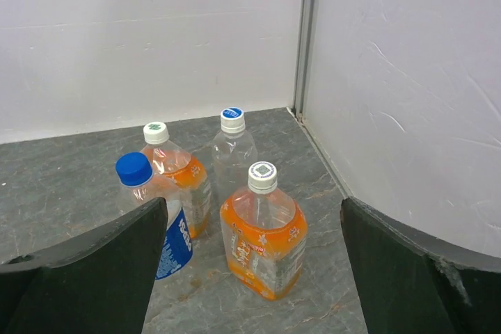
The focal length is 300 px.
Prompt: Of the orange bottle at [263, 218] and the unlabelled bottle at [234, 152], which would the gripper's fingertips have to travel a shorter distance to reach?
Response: The orange bottle

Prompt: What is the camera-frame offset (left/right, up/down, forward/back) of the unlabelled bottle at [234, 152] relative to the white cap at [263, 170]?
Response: Left by 35 millimetres, up by 22 millimetres and forward by 87 millimetres

